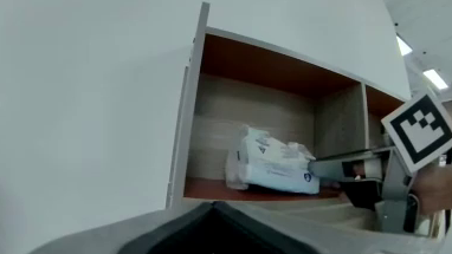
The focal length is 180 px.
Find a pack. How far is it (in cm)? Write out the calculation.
Pixel: (271, 161)
Opposite edges: (271, 188), (275, 138)
Span in pixels = √((275 - 271)² + (188 - 138)²) = 50 px
Physical span ≈ 7.0 cm
Depth = focal length × physical span / span in pixels = 180 × 7.0 / 50 = 25.2 cm
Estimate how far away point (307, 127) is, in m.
0.388
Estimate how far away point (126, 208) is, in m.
0.285
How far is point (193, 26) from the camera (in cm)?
36.8
